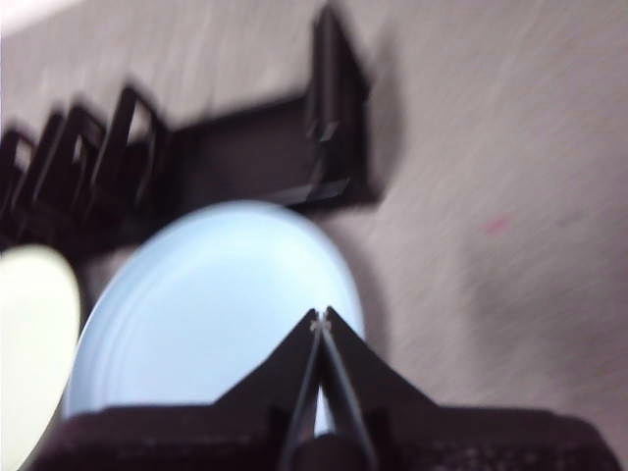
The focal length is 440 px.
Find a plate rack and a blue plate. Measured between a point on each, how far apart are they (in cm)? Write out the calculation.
Plate rack: pixel (245, 162), depth: about 35.5 cm
Blue plate: pixel (211, 304), depth: about 30.9 cm
Difference in the image plane: about 10.8 cm
Depth difference = 35.5 - 30.9 = 4.6 cm
Distance = sqrt(difference in the image plane^2 + depth difference^2) = sqrt(10.8^2 + 4.6^2) = 11.7 cm
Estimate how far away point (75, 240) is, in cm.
35.7
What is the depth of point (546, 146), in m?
0.27
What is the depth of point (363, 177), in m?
0.27
